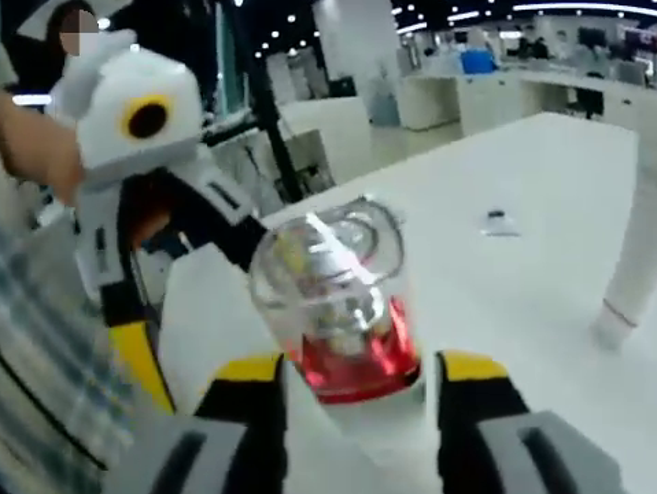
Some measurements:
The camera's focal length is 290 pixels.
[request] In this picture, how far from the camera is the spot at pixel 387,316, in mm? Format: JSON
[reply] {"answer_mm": 84}
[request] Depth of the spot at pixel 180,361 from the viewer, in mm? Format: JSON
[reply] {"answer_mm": 271}
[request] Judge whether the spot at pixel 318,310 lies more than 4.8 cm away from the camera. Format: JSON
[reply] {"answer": true}
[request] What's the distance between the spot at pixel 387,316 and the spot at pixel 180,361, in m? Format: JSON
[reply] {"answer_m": 0.282}
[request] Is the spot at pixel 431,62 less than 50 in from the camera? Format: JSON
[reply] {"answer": false}
